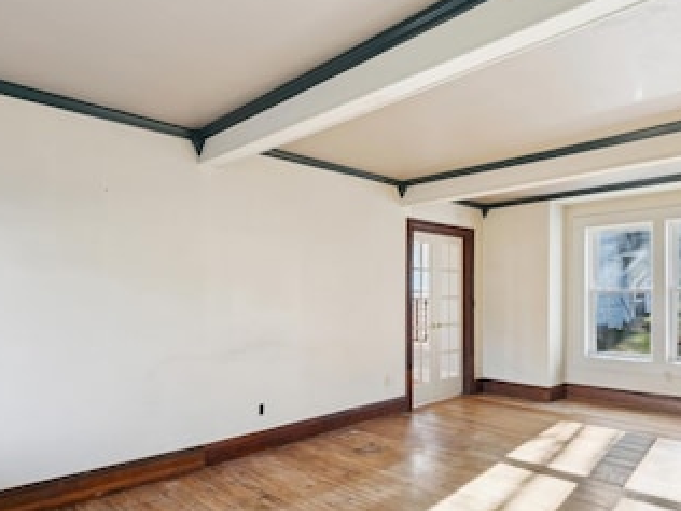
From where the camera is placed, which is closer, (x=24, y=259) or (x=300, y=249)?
(x=24, y=259)

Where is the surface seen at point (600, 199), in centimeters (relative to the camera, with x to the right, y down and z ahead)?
(305, -63, 630)

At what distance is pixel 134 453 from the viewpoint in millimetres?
3464

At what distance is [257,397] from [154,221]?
1.72m

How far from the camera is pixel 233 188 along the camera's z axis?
4234 mm

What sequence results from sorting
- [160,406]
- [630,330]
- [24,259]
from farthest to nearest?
[630,330] → [160,406] → [24,259]

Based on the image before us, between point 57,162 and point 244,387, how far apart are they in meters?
2.21

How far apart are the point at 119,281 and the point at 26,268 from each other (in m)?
0.59

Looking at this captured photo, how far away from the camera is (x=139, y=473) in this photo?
3451mm

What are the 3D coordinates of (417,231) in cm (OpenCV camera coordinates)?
(88, -25, 615)

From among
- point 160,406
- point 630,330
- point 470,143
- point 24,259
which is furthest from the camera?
point 630,330

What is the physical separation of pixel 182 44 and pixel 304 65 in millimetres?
678

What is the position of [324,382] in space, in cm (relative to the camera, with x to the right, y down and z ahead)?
(-18, 125, 486)

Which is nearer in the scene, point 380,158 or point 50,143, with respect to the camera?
point 50,143

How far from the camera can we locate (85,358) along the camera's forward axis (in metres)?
3.28

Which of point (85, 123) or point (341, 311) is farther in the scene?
point (341, 311)

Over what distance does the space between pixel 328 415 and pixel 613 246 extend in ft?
13.5

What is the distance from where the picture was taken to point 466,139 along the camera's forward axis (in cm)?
426

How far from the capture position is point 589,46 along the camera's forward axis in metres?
2.71

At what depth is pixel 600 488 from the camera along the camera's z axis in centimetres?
353

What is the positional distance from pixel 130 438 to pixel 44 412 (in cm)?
62

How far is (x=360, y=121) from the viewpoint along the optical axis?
151 inches

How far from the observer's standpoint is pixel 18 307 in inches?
119
